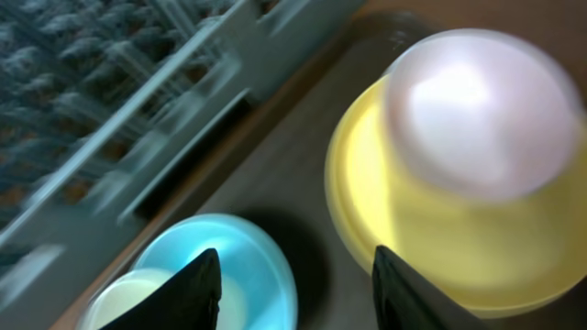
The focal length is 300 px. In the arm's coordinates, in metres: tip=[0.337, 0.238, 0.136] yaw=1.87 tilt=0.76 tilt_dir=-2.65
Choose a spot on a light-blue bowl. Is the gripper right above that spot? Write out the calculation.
Light-blue bowl: pixel (253, 262)
Going straight down, the gripper lands at: (324, 265)
Gap right in the picture ≈ -0.053 m
Gap up in the picture ≈ 0.002 m
Picture right, in the arm's axes = (cos(yaw), sin(yaw)) = (cos(1.87), sin(1.87)) = (-0.295, 0.956)
Picture up, in the arm's axes = (-sin(yaw), cos(yaw)) = (-0.956, -0.295)
Move = gap right * picture right + gap up * picture up = -0.053 * (-0.295, 0.956) + 0.002 * (-0.956, -0.295) = (0.014, -0.051) m
Goal = tip + move = (0.337, 0.238) + (0.014, -0.051) = (0.351, 0.187) m
Distance to move = sqrt(0.014^2 + (-0.051)^2) = 0.053 m
Lined up (within 0.02 m)? 0.053 >= 0.02, so no
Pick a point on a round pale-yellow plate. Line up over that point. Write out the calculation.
Round pale-yellow plate: pixel (500, 253)
Going straight down, the gripper lands at: (324, 265)
Gap right in the picture ≈ 0.124 m
Gap up in the picture ≈ 0.009 m
Picture right, in the arm's axes = (cos(yaw), sin(yaw)) = (cos(1.87), sin(1.87)) = (-0.295, 0.956)
Picture up, in the arm's axes = (-sin(yaw), cos(yaw)) = (-0.956, -0.295)
Move = gap right * picture right + gap up * picture up = 0.124 * (-0.295, 0.956) + 0.009 * (-0.956, -0.295) = (-0.045, 0.116) m
Goal = tip + move = (0.337, 0.238) + (-0.045, 0.116) = (0.292, 0.354) m
Distance to move = sqrt((-0.045)^2 + 0.116^2) = 0.124 m
Lined up to begin with (within 0.02 m)? 0.124 >= 0.02, so no
